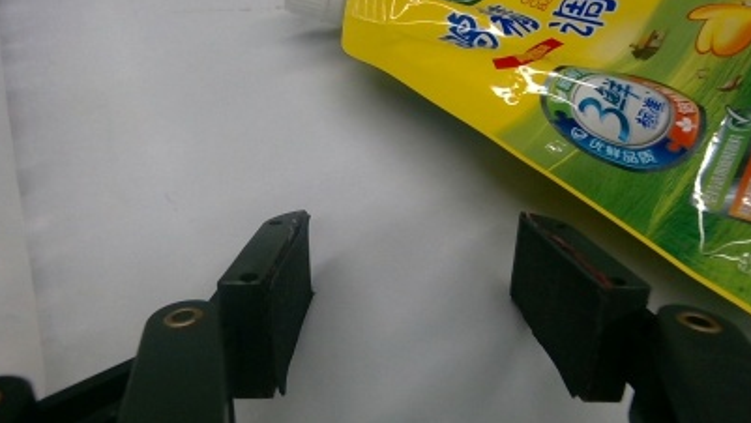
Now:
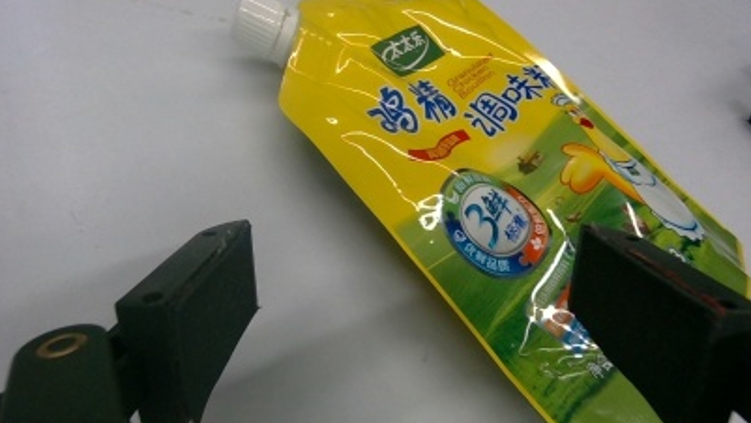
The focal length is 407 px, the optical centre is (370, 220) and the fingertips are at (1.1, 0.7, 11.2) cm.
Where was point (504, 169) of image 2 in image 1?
[615, 61]
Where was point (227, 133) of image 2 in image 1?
[300, 100]
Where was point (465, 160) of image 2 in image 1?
[563, 61]
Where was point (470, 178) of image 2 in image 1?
[575, 73]
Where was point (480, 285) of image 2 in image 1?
[621, 181]
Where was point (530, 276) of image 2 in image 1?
[688, 162]
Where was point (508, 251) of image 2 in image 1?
[648, 140]
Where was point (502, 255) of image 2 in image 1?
[641, 146]
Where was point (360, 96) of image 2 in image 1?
[427, 26]
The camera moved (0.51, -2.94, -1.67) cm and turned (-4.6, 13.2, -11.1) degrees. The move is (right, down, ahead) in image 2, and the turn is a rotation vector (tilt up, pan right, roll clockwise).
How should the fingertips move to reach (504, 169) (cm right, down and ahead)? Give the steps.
Same point in image 1: (615, 61)
Lens distortion: small
Without the rotation = (615, 61) rotated by (4.6, -13.2, 11.1) degrees = (532, 80)
Disparity in y = 80 - 169 = -89 px
Pixels from centre = 80 - 220 = -140 px
Depth = (focal length × move down - pixels from centre × move ahead) / disparity = (407 × (-2.94) - (-140) × (-1.67)) / (-89) = (-1196.58 - 233.8) / (-89) = -1430.38 / (-89) = 16.1 cm
Right of the camera = (x - centre x) × depth / focal length = (504 - 370) × 16.1 / 407 = 5.3 cm
Down from the camera = (y - centre y) × depth / focal length = (169 - 220) × 16.1 / 407 = -2.0 cm
From the fingertips = (right, down, depth) - fingertips = (5.3, -2.0, 16.1) - (1.1, 0.7, 11.2) = (4.2, -2.7, 4.9) cm
Between the fingers? no
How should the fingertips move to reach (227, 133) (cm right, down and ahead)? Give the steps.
Same point in image 1: (300, 100)
Lens distortion: small
Without the rotation = (300, 100) rotated by (4.6, -13.2, 11.1) degrees = (225, 33)
Disparity in y = 33 - 133 = -100 px
Pixels from centre = 33 - 220 = -187 px
Depth = (focal length × move down - pixels from centre × move ahead) / disparity = (407 × (-2.94) - (-187) × (-1.67)) / (-100) = (-1196.58 - 312.29) / (-100) = -1508.87 / (-100) = 15.1 cm
Right of the camera = (x - centre x) × depth / focal length = (227 - 370) × 15.1 / 407 = -5.3 cm
Down from the camera = (y - centre y) × depth / focal length = (133 - 220) × 15.1 / 407 = -3.2 cm
From the fingertips = (right, down, depth) - fingertips = (-5.3, -3.2, 15.1) - (1.1, 0.7, 11.2) = (-6.4, -3.9, 3.9) cm
Between the fingers? no
